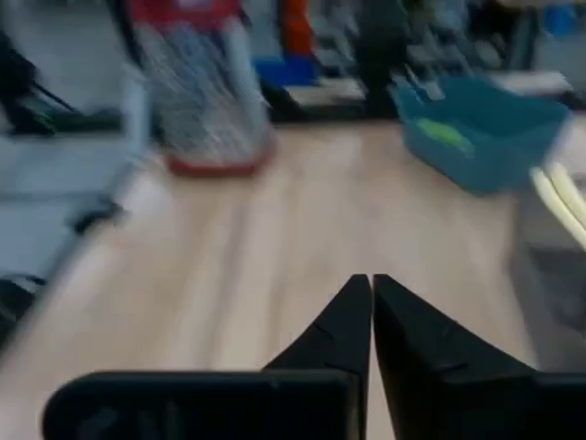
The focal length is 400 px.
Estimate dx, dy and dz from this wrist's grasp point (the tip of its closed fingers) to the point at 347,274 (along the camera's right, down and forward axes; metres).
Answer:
(0.033, 0.034, 0.278)

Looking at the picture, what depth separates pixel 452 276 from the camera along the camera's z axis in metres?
0.366

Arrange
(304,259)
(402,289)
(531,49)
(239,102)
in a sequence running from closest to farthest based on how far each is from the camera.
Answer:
(402,289) → (304,259) → (239,102) → (531,49)

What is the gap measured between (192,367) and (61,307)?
0.521ft

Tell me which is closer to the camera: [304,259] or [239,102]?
[304,259]

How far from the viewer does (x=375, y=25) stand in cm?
56.8

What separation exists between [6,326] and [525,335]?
0.445 metres

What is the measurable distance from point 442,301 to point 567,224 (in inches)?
4.79

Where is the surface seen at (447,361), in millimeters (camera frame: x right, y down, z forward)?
(24, 22, 59)

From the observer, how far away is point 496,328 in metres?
0.317

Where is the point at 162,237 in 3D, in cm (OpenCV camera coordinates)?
(-14.6, 2.0, 46.5)

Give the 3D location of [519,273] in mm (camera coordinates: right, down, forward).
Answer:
(196, 46, 324)

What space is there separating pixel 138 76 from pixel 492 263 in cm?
55.9

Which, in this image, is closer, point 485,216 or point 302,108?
point 485,216

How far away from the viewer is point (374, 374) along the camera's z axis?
0.980ft

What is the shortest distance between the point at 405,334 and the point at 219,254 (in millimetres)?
372

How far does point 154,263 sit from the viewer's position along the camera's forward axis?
431 millimetres

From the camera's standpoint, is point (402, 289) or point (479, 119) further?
point (479, 119)

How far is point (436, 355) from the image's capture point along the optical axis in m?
0.061

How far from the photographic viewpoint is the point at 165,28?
0.466 meters

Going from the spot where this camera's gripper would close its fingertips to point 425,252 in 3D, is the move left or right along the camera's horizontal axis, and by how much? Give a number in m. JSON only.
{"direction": "right", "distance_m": 0.116}

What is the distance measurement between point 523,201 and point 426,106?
0.294m

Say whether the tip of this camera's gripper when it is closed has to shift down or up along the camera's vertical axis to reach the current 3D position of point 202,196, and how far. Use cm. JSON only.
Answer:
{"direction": "up", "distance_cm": 5.0}

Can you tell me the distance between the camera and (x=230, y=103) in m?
0.507

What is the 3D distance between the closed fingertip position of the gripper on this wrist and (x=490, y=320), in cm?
26.9

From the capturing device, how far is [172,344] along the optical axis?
0.345 metres

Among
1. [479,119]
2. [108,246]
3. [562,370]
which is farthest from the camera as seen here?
[479,119]
